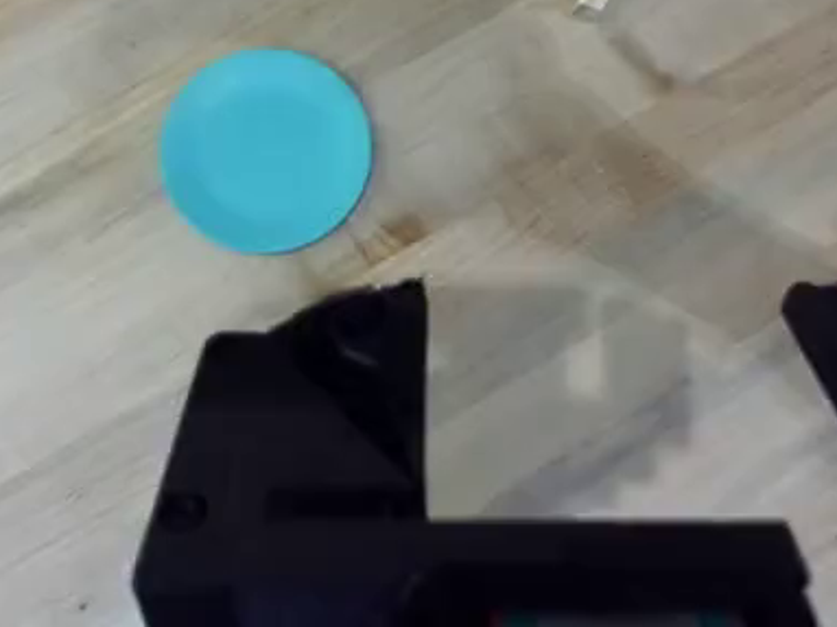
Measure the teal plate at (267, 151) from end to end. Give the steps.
Real size ≈ 11.6 cm
Edges: (160, 151), (374, 151)
Size in the image = 374 - 160 = 214 px
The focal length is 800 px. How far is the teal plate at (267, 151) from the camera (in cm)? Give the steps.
Distance = focal length × real size / size in the image = 800 × 11.6 / 214 = 43.4 cm
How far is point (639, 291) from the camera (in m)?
0.437
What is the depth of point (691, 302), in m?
0.437
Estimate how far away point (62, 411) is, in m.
0.418
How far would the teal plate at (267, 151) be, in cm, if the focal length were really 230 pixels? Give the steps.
Distance = focal length × real size / size in the image = 230 × 11.6 / 214 = 12.5 cm
